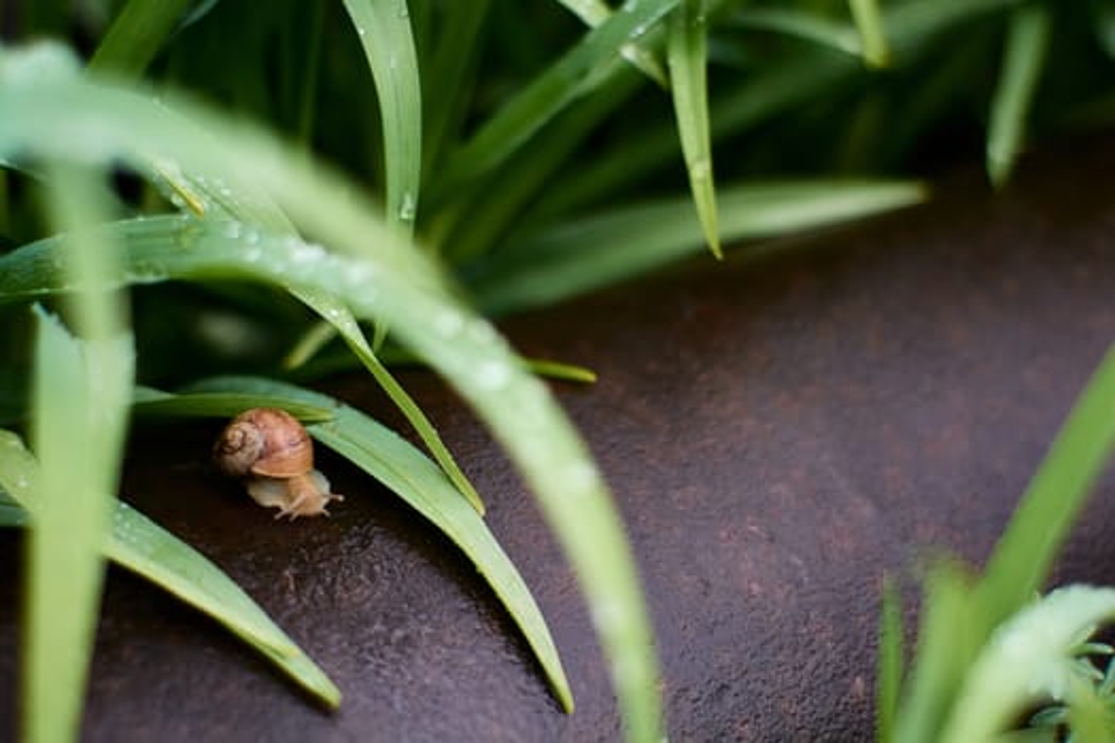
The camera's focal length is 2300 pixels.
I'm curious how wide the curved grass blade at (667, 236) is. Tell me briefly.

Just about 1.5 cm.

